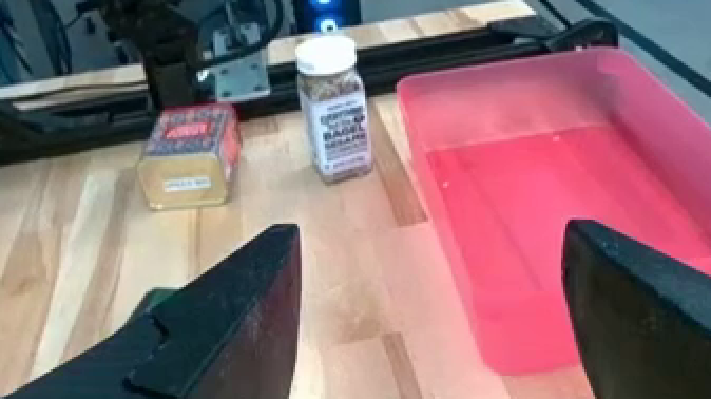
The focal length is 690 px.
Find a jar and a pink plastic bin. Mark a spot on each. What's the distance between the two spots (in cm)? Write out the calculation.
Jar: pixel (325, 55), depth ≈ 51.4 cm
Pink plastic bin: pixel (555, 138), depth ≈ 60.3 cm
Offset across the image ≈ 20.3 cm
Depth offset = 60.3 - 51.4 = 8.9 cm
Straight-line distance = √(offset across the image² + depth offset²) = √(20.3² + 8.9²) = 22.2 cm
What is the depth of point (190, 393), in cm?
6.0
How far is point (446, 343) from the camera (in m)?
0.414
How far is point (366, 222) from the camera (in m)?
0.521
